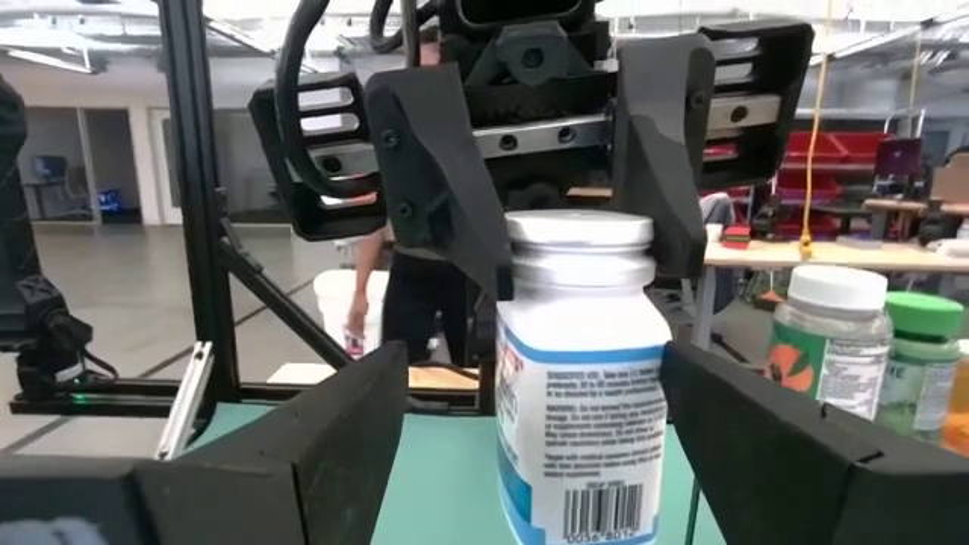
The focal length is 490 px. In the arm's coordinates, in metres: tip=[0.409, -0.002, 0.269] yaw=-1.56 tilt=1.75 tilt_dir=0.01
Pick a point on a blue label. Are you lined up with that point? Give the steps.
Blue label: pixel (583, 385)
Going straight down, the gripper lands at: (533, 380)
Error right in the picture ≈ 0.011 m
Error up in the picture ≈ -0.001 m
Picture right, in the arm's axes = (cos(yaw), sin(yaw)) = (cos(-1.56), sin(-1.56)) = (0.011, -1.000)
Picture up, in the arm's axes = (-sin(yaw), cos(yaw)) = (1.000, 0.011)
Move = error right × picture right + error up × picture up = 0.011 × (0.011, -1.000) + (-0.001) × (1.000, 0.011) = (-0.001, -0.011) m
Target = tip + move = (0.409, -0.002) + (-0.001, -0.011) = (0.408, -0.013) m
Distance to move = √((-0.001)² + (-0.011)²) = 0.011 m
Lined up (within 0.02 m)? 0.011 < 0.02, so yes
